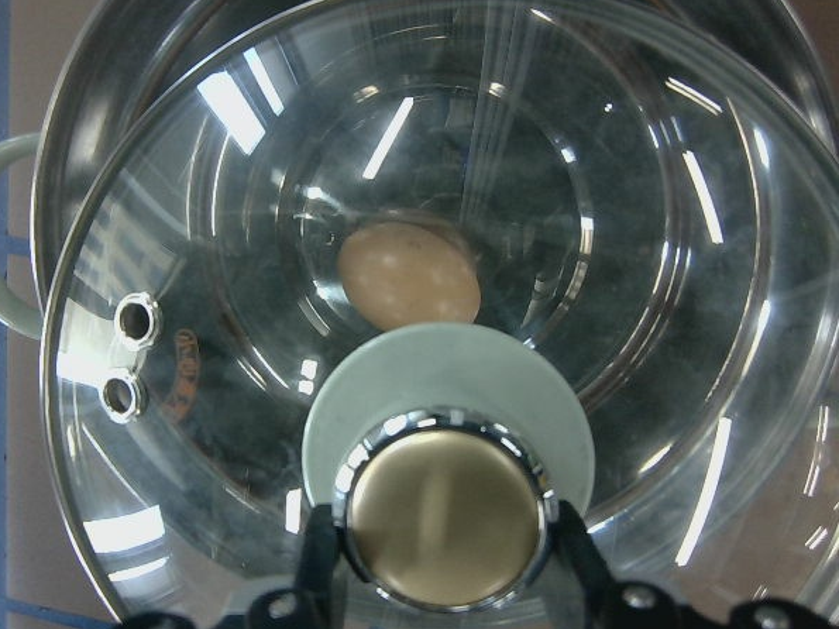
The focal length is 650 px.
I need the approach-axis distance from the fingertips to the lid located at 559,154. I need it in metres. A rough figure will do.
Looks like 0.11 metres.
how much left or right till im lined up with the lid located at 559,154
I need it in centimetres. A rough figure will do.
Close to 6 centimetres right.
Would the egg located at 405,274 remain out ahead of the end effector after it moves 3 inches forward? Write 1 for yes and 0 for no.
1
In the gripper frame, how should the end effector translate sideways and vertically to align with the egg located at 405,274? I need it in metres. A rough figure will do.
Shift 0.01 metres left and 0.06 metres up.
